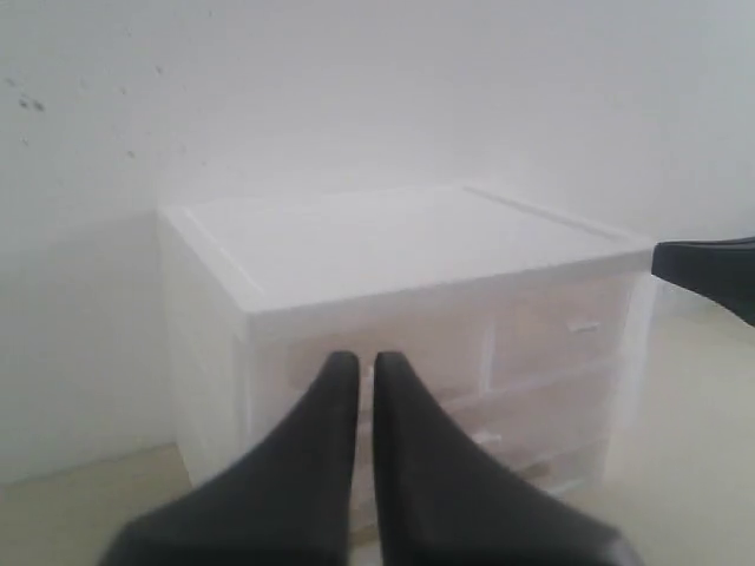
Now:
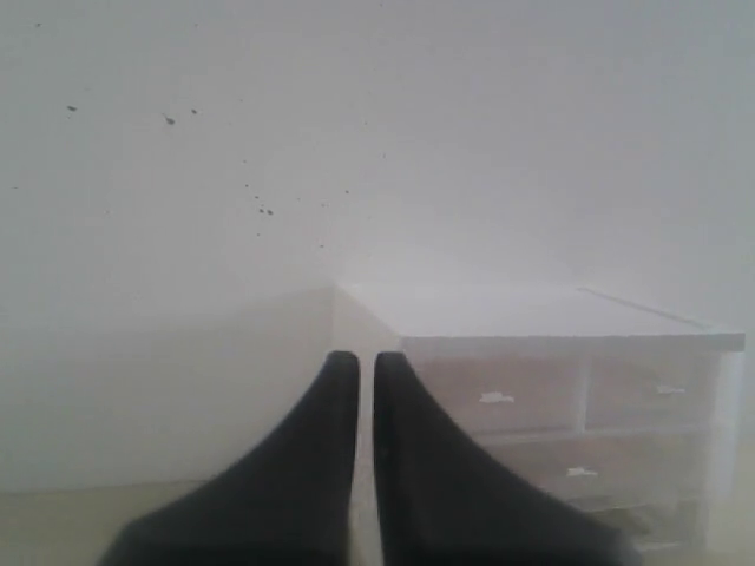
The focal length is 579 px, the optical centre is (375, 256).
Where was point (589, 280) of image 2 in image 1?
[480, 184]
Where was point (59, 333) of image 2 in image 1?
out of view
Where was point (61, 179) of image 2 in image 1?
out of view
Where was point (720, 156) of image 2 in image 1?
[621, 22]
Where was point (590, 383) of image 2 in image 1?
[499, 329]
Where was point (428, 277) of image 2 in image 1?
[287, 201]
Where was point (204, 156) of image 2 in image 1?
out of view
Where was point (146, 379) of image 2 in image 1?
out of view
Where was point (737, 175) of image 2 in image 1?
[637, 45]
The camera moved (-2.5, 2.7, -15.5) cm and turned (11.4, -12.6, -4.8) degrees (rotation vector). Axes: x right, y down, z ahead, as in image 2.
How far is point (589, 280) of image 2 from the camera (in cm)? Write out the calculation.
Match in image 1: (480, 184)
Lens distortion: small
Corrected for the turn = (480, 184) rotated by (-11.4, 12.6, 4.8) degrees = (620, 314)
Shift in y = 314 - 280 = 34 px
Pixels from centre = 314 - 256 = 58 px
Depth = (focal length * move down - pixels from centre * move ahead) / shift = (579 * 2.7 - 58 * (-15.5)) / 34 = (1563.3 - (-899)) / 34 = 2462.3 / 34 = 72.4 cm
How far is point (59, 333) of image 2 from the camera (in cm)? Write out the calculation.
Match in image 1: out of view, so can't triangulate
Depth ≈ 57.1 cm
